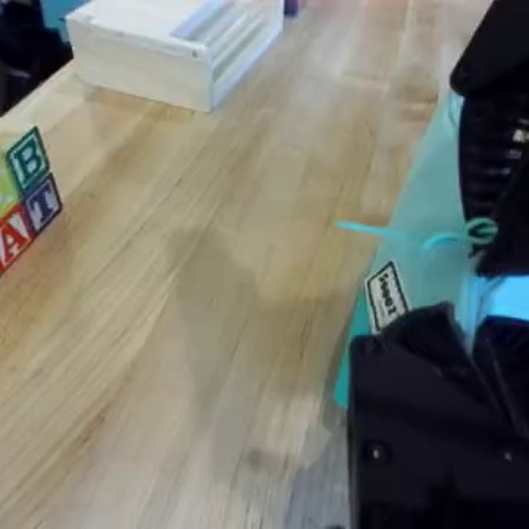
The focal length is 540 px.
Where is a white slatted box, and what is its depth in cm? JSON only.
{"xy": [177, 43], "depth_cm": 38.9}
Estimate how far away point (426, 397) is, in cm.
12.6
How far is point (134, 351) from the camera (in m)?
0.27
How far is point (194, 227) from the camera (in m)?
0.34
